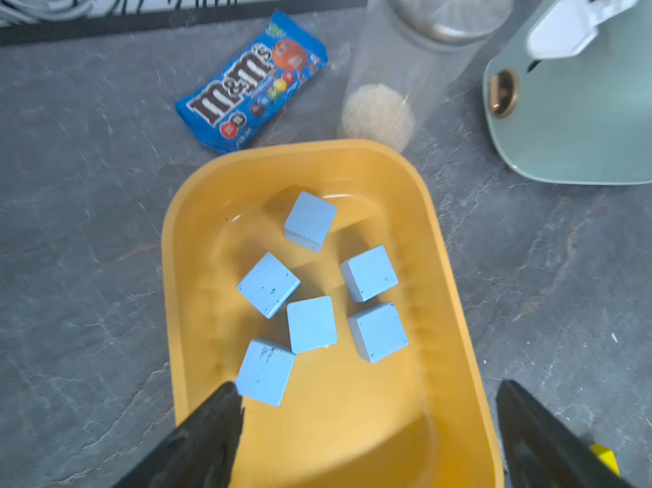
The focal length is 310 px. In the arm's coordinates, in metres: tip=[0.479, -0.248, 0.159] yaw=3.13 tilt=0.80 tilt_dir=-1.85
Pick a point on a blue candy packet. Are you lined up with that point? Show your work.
Blue candy packet: at (253, 82)
Where the gripper would land if lowered vertically: (321, 349)
Offset right in the picture ~ -0.064 m
Offset up in the picture ~ 0.196 m
Picture right, in the arm's axes = (cos(yaw), sin(yaw)) = (cos(3.13), sin(3.13)) = (-1.000, 0.012)
Picture up, in the arm's axes = (-sin(yaw), cos(yaw)) = (-0.012, -1.000)
Move = offset right * picture right + offset up * picture up = -0.064 * (-1.000, 0.012) + 0.196 * (-0.012, -1.000) = (0.062, -0.197) m
New position = tip + move = (0.479, -0.248) + (0.062, -0.197) = (0.541, -0.445) m
Length of the move = sqrt(0.062**2 + (-0.197)**2) = 0.207 m
Lined up (within 0.02 m)? 0.207 >= 0.02, so no
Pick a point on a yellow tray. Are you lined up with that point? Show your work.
Yellow tray: at (335, 147)
Where the gripper would land if lowered vertically: (321, 349)
Offset right in the picture ~ 0.000 m
Offset up in the picture ~ 0.119 m
Picture right, in the arm's axes = (cos(yaw), sin(yaw)) = (cos(3.13), sin(3.13)) = (-1.000, 0.012)
Picture up, in the arm's axes = (-sin(yaw), cos(yaw)) = (-0.012, -1.000)
Move = offset right * picture right + offset up * picture up = 0.000 * (-1.000, 0.012) + 0.119 * (-0.012, -1.000) = (-0.001, -0.119) m
New position = tip + move = (0.479, -0.248) + (-0.001, -0.119) = (0.478, -0.367) m
Length of the move = sqrt((-0.001)**2 + (-0.119)**2) = 0.119 m
Lined up (within 0.02 m)? 0.119 >= 0.02, so no
